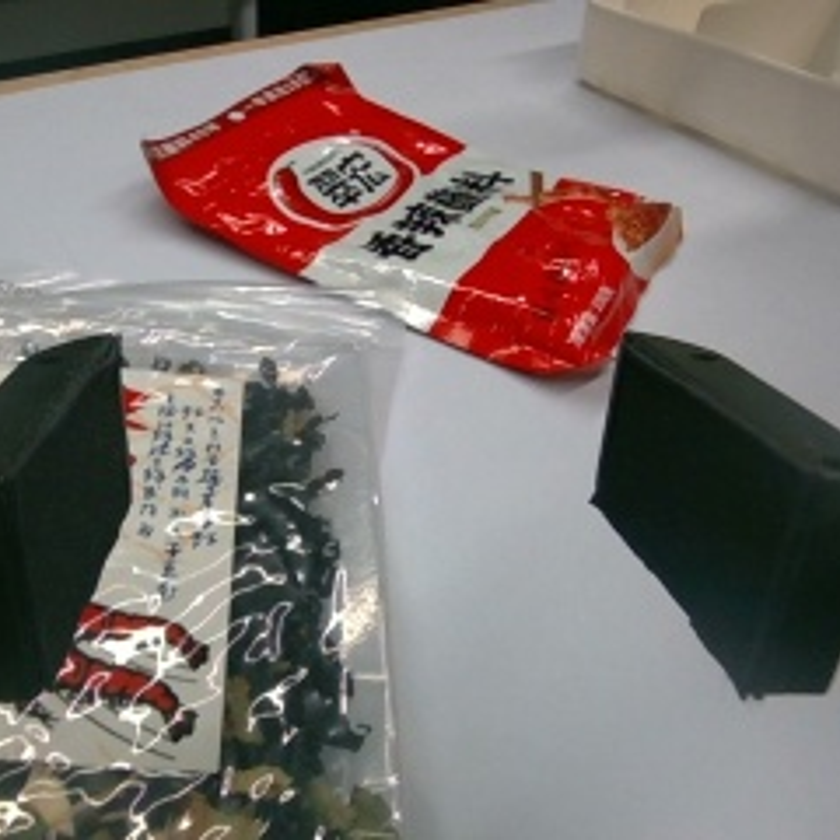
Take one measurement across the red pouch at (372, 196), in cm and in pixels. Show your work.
True size ≈ 21.6 cm
Endpoints: (199, 124), (636, 305)
Size in pixels = √((636 - 199)² + (305 - 124)²) = 473 px
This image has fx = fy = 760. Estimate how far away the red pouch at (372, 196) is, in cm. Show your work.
Distance from the camera = focal length × true size / size in pixels = 760 × 21.6 / 473 = 34.7 cm
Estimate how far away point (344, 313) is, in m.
0.275
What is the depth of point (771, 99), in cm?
38.3
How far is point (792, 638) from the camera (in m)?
0.081
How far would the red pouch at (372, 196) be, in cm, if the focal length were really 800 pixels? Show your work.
Distance from the camera = focal length × true size / size in pixels = 800 × 21.6 / 473 = 36.5 cm
